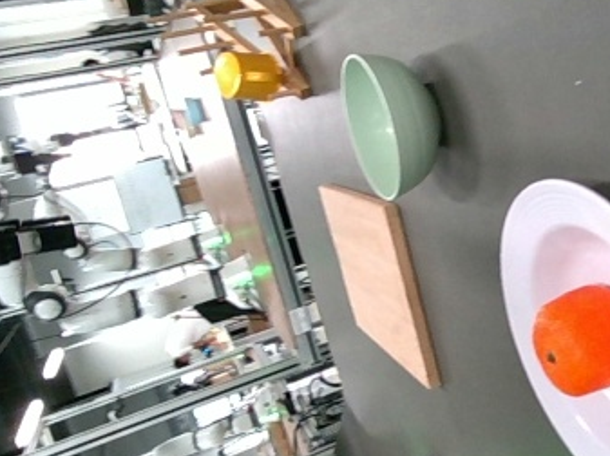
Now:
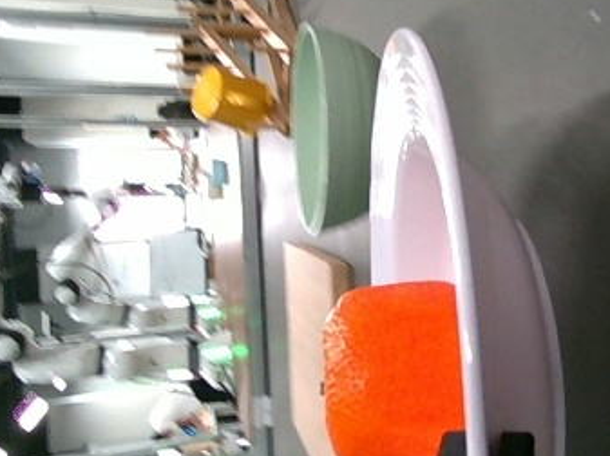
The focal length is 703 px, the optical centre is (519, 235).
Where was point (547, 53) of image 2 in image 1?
[551, 97]
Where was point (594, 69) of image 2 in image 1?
[583, 115]
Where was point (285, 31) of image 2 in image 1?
[280, 9]
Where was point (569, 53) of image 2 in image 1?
[566, 101]
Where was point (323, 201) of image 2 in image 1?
[398, 182]
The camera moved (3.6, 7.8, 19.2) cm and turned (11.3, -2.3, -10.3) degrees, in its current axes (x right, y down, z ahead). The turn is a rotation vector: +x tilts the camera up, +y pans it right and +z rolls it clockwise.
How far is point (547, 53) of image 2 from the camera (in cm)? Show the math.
Same point in image 1: (551, 97)
Lens distortion: small
With the camera's turn undone = (551, 97) rotated by (-11.3, 2.3, 10.3) degrees = (590, 247)
Parallax in y = 247 − 53 = 194 px
Pixels from centre = 247 − 235 = 12 px
Depth = (focal length × move down − pixels from centre × move ahead) ÷ parallax = (703 × 7.8 − 12 × 19.2) ÷ 194 = (5483.4 − 230.4) ÷ 194 = 5253 ÷ 194 = 27.1 cm
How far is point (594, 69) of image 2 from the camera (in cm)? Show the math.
Same point in image 1: (583, 115)
Lens distortion: small
With the camera's turn undone = (583, 115) rotated by (-11.3, 2.3, 10.3) degrees = (618, 270)
Parallax in y = 270 − 69 = 201 px
Pixels from centre = 270 − 235 = 35 px
Depth = (focal length × move down − pixels from centre × move ahead) ÷ parallax = (703 × 7.8 − 35 × 19.2) ÷ 201 = (5483.4 − 672) ÷ 201 = 4811.4 ÷ 201 = 23.9 cm
